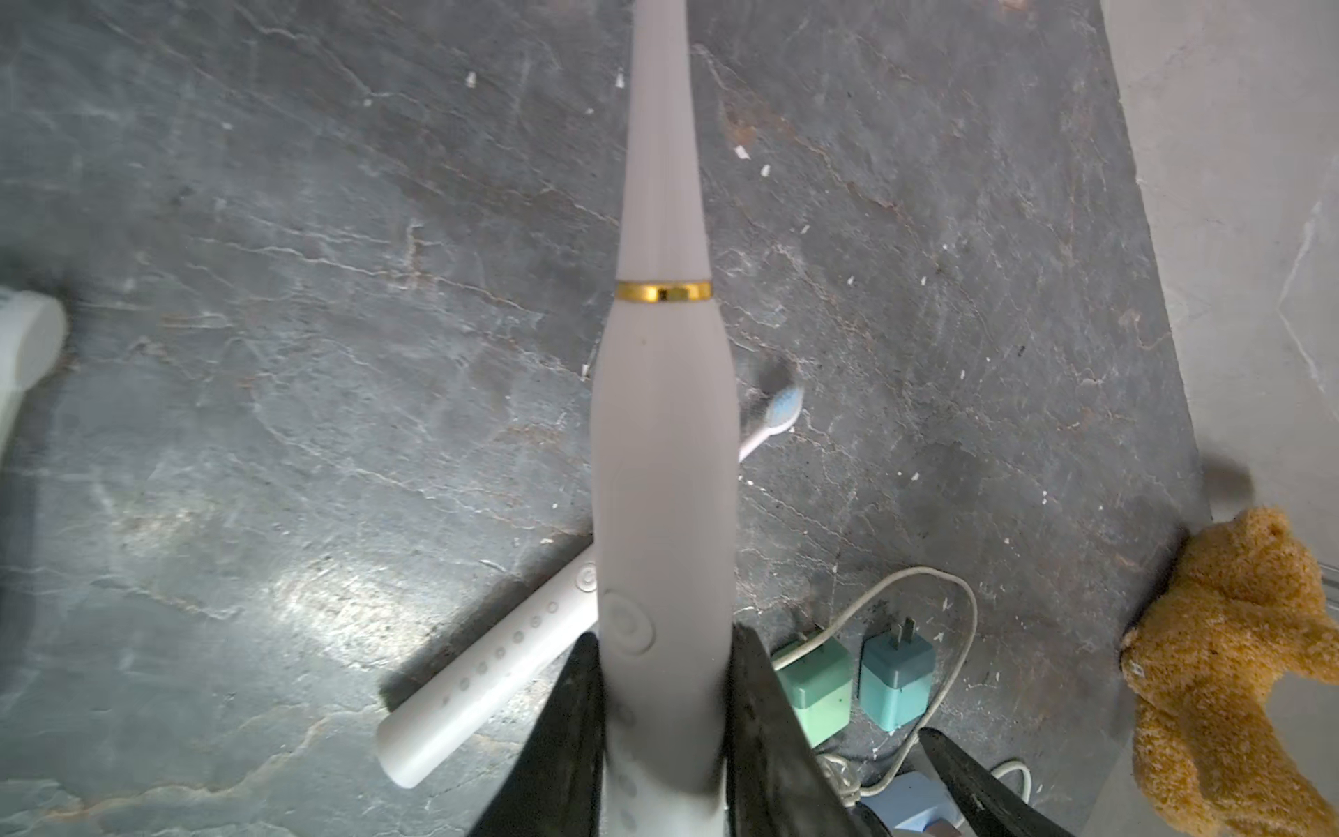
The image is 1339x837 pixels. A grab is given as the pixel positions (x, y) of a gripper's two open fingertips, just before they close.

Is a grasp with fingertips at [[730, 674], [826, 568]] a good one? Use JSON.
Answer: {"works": false, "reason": "misses"}

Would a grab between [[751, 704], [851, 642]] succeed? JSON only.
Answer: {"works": true}

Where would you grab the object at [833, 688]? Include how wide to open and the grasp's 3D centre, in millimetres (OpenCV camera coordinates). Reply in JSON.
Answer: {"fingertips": [[768, 723], [854, 621]], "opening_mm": 75, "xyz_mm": [85, 149, 276]}

